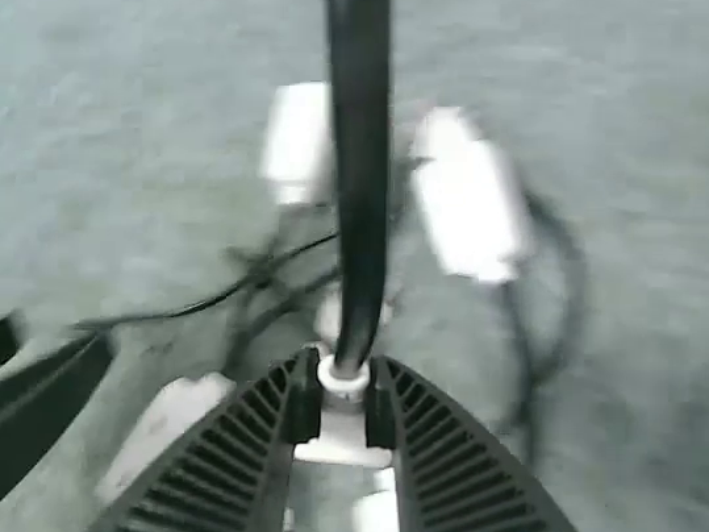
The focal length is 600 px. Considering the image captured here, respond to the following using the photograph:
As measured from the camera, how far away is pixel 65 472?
0.851ft

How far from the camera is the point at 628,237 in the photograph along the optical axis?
0.23 m

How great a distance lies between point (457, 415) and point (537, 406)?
4.93 inches

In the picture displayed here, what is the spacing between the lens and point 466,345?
0.768 feet

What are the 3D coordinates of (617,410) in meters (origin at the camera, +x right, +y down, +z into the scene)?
(0.094, 0.052, 0.212)

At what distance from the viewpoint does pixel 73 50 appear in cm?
35.9

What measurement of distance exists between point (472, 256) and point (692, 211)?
8.6cm

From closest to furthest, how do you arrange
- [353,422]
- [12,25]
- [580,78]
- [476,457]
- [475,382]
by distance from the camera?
[476,457]
[353,422]
[475,382]
[580,78]
[12,25]

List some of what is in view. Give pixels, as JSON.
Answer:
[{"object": "small white plug", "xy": [336, 448]}]

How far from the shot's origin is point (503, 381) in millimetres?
226

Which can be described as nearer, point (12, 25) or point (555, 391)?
point (555, 391)

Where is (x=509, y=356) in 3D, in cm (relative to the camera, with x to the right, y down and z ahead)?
(6.0, 3.5, 22.8)

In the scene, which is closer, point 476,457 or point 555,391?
point 476,457

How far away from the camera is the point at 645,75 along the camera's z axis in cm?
25.6

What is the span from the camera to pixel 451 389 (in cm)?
22.9

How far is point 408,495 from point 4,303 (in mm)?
279

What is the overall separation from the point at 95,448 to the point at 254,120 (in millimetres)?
169

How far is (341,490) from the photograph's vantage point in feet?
0.74
